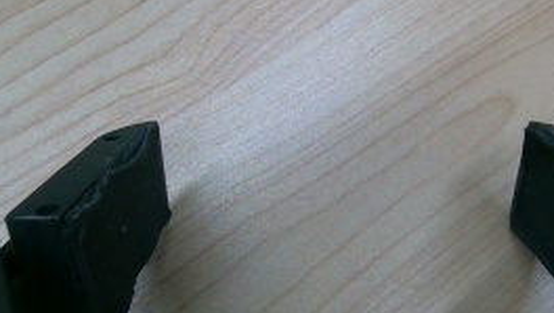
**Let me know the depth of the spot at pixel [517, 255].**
3.8 inches.

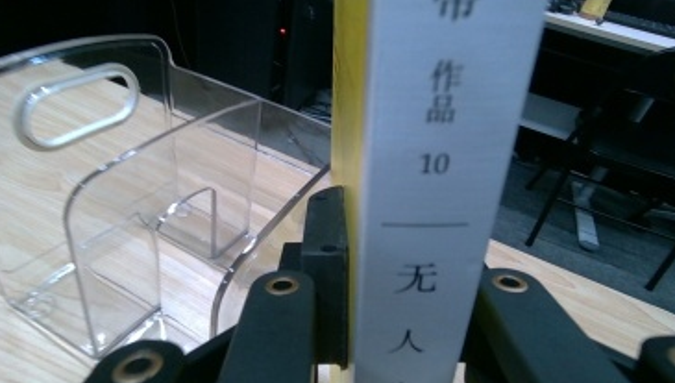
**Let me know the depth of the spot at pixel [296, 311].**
2.6 inches.

